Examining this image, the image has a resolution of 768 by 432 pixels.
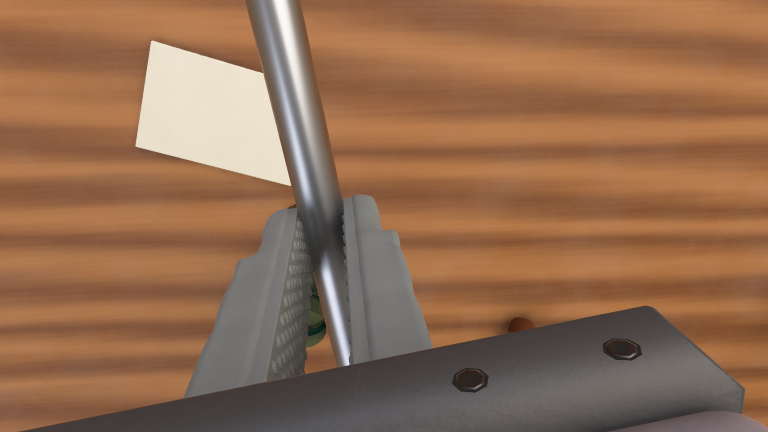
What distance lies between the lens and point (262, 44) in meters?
0.152

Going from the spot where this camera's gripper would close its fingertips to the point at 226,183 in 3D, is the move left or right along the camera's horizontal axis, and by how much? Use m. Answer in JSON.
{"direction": "left", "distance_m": 0.105}

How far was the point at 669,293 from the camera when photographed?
0.492 m

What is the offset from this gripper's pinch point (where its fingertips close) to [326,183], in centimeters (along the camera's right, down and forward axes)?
(0.2, -1.7, -1.7)

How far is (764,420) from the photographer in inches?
22.35

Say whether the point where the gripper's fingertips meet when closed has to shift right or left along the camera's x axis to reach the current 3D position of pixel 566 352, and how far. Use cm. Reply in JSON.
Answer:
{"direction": "right", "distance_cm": 4.5}

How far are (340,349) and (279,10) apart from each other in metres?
0.119

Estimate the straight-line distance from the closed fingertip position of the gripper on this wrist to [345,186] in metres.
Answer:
0.236

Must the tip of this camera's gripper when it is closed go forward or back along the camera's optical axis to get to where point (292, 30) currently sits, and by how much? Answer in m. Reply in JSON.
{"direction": "back", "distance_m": 0.034}

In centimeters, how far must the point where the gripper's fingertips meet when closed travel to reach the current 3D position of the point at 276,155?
23.1

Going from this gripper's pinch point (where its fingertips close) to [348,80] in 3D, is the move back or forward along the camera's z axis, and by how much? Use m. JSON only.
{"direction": "forward", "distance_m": 0.204}

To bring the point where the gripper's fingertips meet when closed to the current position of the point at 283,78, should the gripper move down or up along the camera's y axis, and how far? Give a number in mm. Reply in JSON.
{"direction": "up", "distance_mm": 48}

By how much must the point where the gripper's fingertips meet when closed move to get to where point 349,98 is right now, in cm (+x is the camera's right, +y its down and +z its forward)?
(-0.6, -9.7, 20.9)

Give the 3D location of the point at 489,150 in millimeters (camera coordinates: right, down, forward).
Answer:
(87, -54, 420)

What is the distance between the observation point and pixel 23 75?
1.190 feet

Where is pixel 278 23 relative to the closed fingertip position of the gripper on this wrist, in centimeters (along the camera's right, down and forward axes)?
(-1.0, -6.2, -3.6)

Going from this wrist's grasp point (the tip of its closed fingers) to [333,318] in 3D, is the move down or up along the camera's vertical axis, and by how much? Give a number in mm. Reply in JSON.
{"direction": "down", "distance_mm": 31}

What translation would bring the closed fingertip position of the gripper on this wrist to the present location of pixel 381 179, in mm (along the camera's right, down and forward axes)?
(18, -36, 235)
